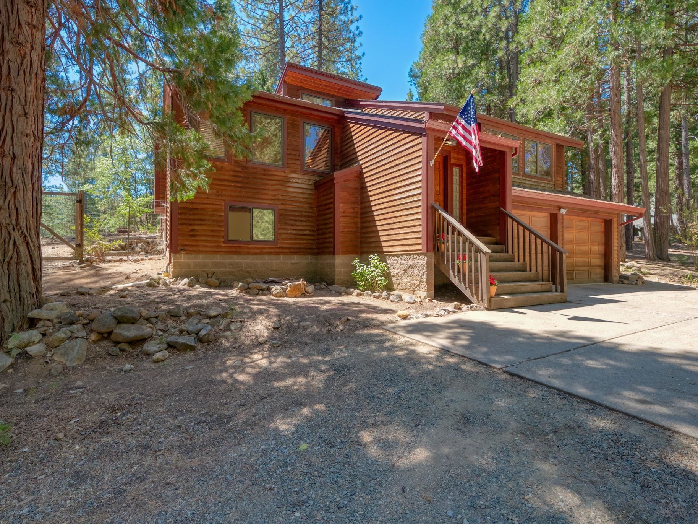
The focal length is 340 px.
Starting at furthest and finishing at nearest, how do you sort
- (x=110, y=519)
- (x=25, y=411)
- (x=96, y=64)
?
1. (x=96, y=64)
2. (x=25, y=411)
3. (x=110, y=519)

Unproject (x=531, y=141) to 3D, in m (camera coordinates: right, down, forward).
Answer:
(7.03, -4.64, 13.07)

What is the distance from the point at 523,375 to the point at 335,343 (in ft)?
7.43

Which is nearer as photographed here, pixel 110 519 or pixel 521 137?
pixel 110 519

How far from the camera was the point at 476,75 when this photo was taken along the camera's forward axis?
18328 millimetres

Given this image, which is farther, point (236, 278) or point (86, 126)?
point (236, 278)

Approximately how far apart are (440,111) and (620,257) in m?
11.8

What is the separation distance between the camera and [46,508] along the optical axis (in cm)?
176

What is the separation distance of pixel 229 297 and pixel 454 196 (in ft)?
20.3

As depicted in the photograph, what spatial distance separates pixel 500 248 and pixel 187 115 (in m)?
7.17

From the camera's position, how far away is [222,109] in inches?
215

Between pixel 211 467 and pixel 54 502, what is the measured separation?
2.53ft

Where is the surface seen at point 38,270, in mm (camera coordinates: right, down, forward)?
(-4036, 113, 4435)

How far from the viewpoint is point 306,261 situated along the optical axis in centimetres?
1029

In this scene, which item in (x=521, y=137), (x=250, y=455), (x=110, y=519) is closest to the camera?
(x=110, y=519)

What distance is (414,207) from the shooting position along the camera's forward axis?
297 inches

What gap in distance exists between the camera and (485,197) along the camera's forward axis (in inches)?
342

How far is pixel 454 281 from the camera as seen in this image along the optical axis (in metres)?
6.80

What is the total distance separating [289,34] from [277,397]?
19.8m

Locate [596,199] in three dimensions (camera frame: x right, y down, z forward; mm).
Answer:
(8530, -2135, 11660)

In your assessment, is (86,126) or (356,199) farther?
(356,199)

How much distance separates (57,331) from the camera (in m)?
4.10

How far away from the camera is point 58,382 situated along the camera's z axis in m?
3.40
